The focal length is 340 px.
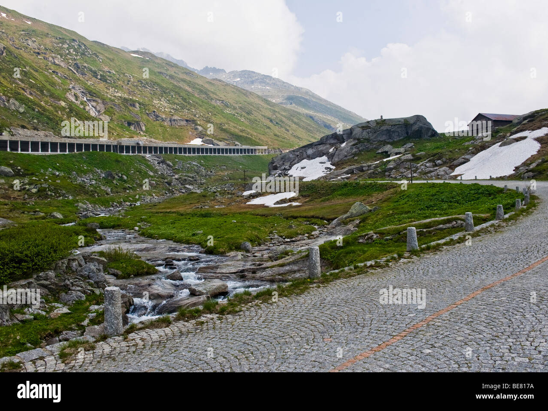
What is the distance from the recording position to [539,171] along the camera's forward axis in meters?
61.3

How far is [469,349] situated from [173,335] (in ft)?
31.7

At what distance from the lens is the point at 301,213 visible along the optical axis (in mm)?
62289

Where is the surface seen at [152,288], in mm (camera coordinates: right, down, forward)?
(-8443, 5818, 23851)

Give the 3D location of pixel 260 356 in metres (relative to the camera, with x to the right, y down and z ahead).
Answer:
(-0.39, 4.43, 10.02)

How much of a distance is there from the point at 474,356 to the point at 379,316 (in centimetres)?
397

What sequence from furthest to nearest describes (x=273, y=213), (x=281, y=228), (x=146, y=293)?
(x=273, y=213) → (x=281, y=228) → (x=146, y=293)

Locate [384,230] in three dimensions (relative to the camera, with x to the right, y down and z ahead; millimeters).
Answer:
(9420, 2175, 29174)

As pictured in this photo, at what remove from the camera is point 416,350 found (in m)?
9.32

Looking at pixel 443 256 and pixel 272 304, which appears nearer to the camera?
pixel 272 304

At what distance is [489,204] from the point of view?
35863 mm

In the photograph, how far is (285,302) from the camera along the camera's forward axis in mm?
15591

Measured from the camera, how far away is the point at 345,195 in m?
71.6

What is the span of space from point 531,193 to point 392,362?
42731 mm

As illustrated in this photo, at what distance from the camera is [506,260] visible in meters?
18.4

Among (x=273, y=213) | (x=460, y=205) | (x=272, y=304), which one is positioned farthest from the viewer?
(x=273, y=213)

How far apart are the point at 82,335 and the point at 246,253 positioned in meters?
23.0

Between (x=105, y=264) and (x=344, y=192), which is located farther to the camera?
(x=344, y=192)

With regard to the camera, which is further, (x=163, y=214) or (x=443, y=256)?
(x=163, y=214)

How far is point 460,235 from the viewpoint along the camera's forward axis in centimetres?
2564

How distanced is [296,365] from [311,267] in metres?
10.6

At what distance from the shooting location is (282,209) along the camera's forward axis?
234 feet

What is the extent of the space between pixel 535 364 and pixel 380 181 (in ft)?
231
